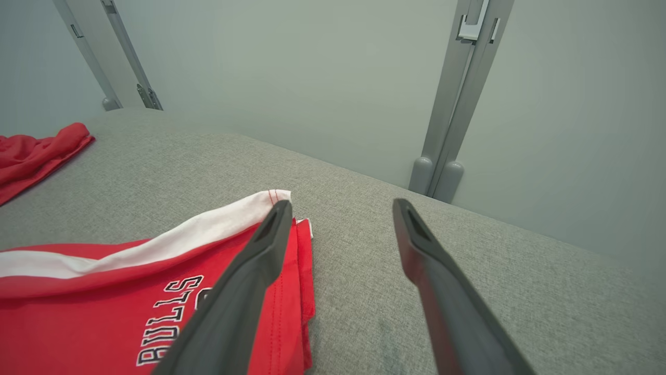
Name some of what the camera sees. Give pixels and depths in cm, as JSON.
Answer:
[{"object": "hem", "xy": [104, 279], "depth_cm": 15.8}]

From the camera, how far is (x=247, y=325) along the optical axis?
67 millimetres

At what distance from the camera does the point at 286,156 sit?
12.69 inches

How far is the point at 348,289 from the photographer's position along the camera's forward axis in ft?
0.610

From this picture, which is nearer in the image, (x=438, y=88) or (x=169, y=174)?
(x=169, y=174)

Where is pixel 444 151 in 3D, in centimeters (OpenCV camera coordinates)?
(22.1, -6.7, 51.0)

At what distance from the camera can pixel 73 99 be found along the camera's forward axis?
2.239 ft

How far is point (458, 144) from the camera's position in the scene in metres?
0.488

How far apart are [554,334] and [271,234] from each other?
20.1 cm

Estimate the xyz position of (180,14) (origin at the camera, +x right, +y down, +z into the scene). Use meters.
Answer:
(-0.361, -0.404, 0.595)

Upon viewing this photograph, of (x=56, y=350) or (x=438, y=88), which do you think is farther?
(x=438, y=88)

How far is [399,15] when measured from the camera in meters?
0.401

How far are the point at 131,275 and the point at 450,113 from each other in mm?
487

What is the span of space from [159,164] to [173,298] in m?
0.202

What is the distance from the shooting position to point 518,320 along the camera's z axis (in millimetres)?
170

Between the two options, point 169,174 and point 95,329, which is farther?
point 169,174

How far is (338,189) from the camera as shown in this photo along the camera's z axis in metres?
0.274

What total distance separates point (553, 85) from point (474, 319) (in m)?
0.451
